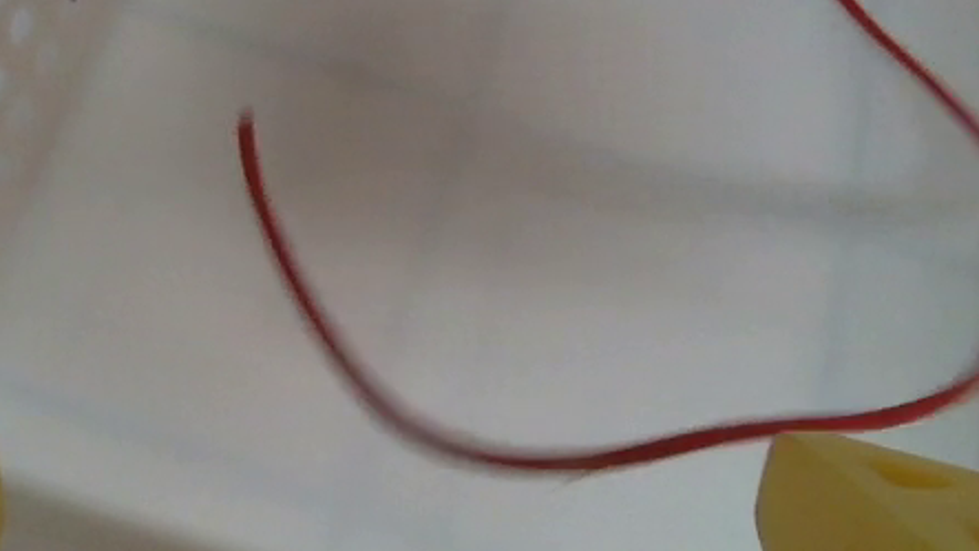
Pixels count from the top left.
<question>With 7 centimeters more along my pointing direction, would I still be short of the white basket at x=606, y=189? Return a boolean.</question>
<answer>True</answer>
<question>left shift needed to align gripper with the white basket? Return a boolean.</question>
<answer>False</answer>
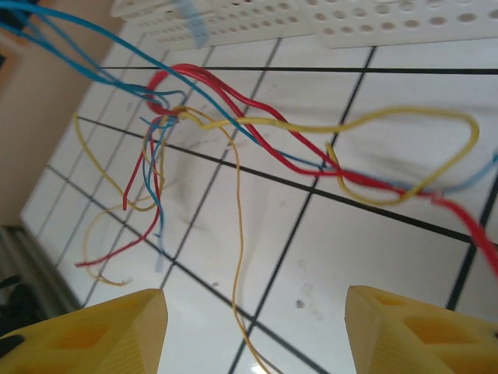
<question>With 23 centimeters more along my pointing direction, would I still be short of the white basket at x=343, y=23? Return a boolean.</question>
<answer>False</answer>
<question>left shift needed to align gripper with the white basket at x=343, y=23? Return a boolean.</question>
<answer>False</answer>
